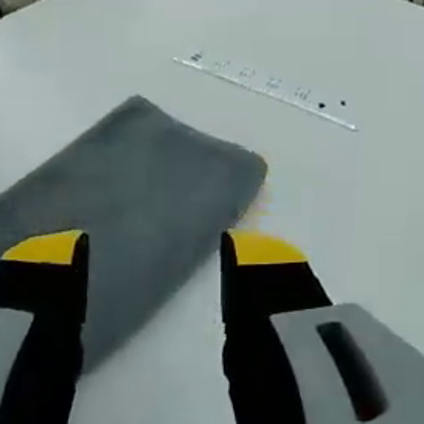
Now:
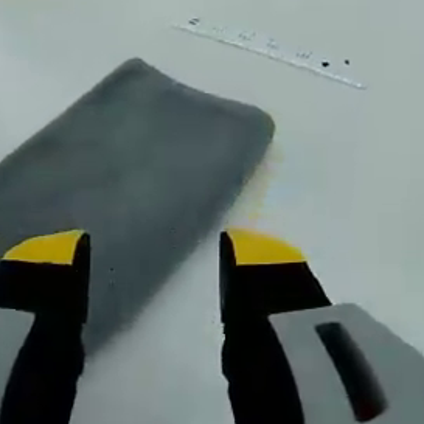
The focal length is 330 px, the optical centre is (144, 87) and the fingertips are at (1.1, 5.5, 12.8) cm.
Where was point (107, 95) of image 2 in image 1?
[109, 134]
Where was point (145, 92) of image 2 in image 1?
[146, 131]
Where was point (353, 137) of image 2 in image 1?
[344, 179]
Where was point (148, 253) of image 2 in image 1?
[145, 284]
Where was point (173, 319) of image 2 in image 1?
[167, 346]
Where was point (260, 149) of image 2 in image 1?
[253, 190]
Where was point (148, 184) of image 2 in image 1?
[147, 219]
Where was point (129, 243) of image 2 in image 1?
[127, 273]
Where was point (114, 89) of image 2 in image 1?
[116, 128]
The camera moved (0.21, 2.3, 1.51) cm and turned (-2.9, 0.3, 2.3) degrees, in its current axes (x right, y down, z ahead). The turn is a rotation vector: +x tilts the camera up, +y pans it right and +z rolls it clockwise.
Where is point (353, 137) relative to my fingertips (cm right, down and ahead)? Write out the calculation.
Match in image 1: (344, 179)
Lens distortion: too large to triangulate
Depth by eye ≈ 27.6 cm
Right of the camera ≈ 20.6 cm
Down from the camera ≈ 4.9 cm
From the fingertips = (right, down, depth) - fingertips = (20.6, 4.9, 27.6) - (1.1, 5.5, 12.8) = (19.5, -0.6, 14.8) cm
Between the fingers? no
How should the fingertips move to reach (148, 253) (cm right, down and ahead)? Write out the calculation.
Match in image 1: (145, 284)
Lens distortion: too large to triangulate
Depth by eye ≈ 22.2 cm
Right of the camera ≈ 0.3 cm
Down from the camera ≈ 12.3 cm
From the fingertips = (right, down, depth) - fingertips = (0.3, 12.3, 22.2) - (1.1, 5.5, 12.8) = (-0.8, 6.8, 9.4) cm
Between the fingers? no
